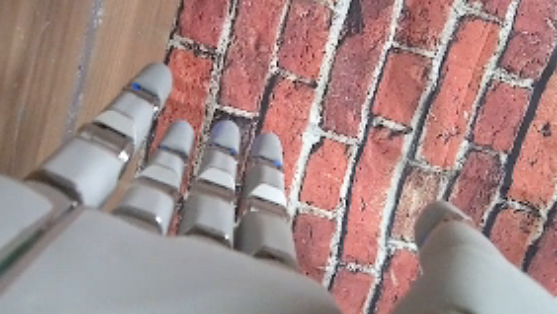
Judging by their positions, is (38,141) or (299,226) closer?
(38,141)

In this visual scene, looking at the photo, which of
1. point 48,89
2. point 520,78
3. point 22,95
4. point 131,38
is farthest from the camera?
point 520,78

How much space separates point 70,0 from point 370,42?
41.5cm

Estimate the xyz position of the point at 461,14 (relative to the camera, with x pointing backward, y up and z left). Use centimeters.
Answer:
(-56.3, 16.9, -23.3)

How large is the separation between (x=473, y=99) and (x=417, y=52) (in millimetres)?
95

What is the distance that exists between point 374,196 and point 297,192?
0.11 m

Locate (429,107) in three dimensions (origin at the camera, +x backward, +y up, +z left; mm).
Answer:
(-589, 62, -200)

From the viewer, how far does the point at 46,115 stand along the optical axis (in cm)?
24.1

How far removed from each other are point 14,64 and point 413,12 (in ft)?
1.61

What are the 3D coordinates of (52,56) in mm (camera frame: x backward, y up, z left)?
(-227, 49, 119)

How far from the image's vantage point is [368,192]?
608 millimetres

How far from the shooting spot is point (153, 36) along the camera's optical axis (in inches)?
17.13

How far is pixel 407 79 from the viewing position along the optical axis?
0.58 m

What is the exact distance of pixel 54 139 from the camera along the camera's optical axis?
0.26 m

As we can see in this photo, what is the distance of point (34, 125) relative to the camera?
22.9cm

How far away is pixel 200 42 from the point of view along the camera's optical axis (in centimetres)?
53.6

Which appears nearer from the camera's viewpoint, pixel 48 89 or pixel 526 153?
pixel 48 89

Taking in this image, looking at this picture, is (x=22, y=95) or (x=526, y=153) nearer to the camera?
(x=22, y=95)

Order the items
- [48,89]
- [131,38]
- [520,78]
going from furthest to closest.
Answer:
[520,78] > [131,38] > [48,89]

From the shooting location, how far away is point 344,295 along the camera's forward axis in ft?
2.02

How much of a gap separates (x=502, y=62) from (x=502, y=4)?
6.7cm

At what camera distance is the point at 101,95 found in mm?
327

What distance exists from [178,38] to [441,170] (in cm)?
38.4
